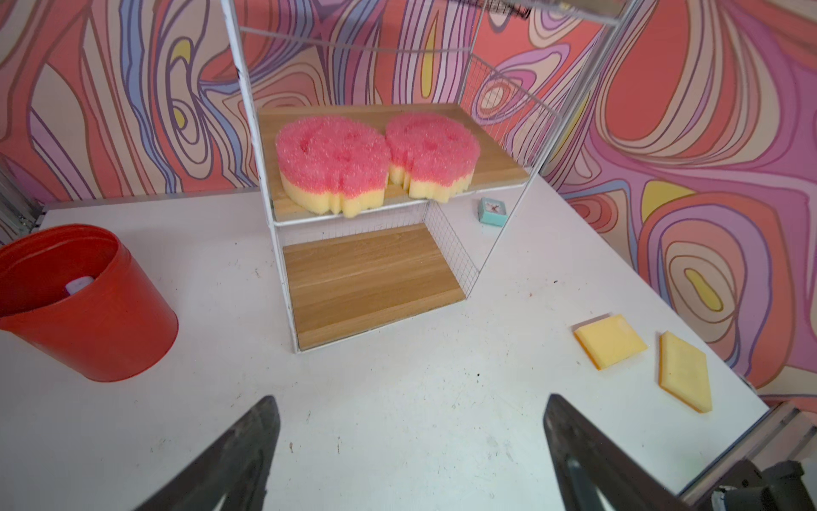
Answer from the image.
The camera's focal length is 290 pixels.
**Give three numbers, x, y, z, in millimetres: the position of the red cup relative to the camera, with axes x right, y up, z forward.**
(-321, -77, 300)

